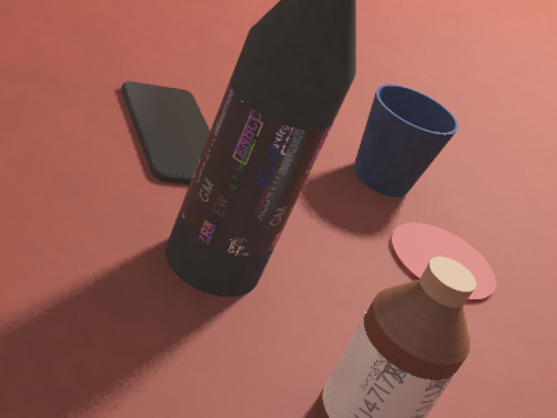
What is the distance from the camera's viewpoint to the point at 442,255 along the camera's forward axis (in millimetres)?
783

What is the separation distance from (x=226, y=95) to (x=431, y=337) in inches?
8.17

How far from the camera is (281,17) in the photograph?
53.0cm

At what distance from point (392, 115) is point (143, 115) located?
0.230m

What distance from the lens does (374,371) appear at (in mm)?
515

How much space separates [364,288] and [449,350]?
202mm

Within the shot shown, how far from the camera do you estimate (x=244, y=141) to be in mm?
559

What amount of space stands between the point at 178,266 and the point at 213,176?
0.269 feet

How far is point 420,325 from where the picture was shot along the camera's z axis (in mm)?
500

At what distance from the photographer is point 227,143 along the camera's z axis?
0.568 meters

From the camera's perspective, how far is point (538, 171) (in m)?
1.029

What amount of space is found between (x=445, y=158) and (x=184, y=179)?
361 mm

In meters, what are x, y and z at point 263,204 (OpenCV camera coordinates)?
(-0.010, -0.003, 0.583)

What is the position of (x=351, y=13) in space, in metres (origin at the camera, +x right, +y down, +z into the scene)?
(0.046, -0.123, 0.532)

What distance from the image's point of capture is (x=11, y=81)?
2.483ft

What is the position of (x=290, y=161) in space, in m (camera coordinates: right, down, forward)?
(0.008, -0.032, 0.565)

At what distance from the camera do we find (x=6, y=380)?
498mm
